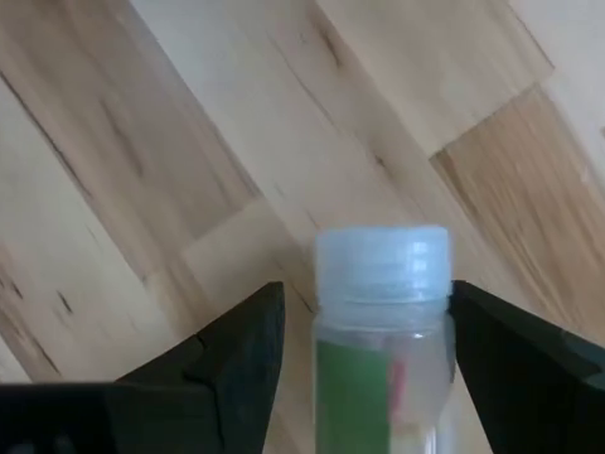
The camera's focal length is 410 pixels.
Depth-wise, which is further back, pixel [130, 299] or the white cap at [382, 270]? pixel [130, 299]
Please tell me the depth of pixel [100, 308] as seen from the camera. 4.8 in
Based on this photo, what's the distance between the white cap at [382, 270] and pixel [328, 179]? 1.2 in
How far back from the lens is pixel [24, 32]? 4.9 in
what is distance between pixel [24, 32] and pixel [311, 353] 4.9 in
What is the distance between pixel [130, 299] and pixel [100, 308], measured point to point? 0.4 in
